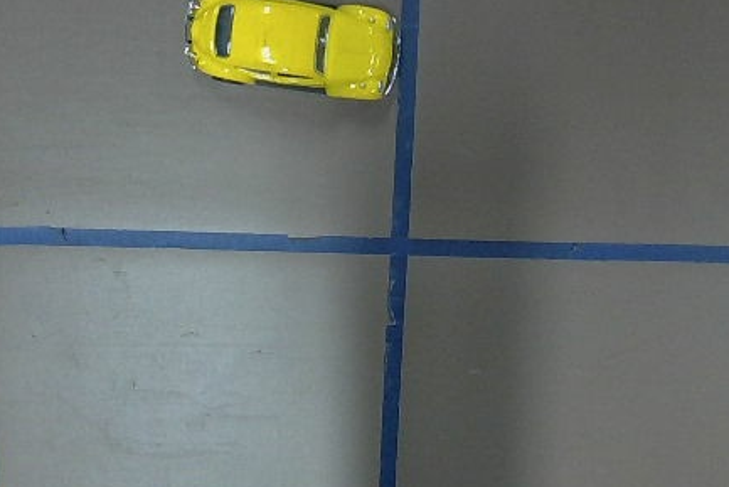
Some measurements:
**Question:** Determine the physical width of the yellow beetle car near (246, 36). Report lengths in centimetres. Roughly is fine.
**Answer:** Best guess: 4 cm.

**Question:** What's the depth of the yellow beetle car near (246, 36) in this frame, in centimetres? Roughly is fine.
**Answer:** 40 cm from the camera.

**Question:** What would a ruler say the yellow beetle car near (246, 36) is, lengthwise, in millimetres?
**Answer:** 113 mm or so.

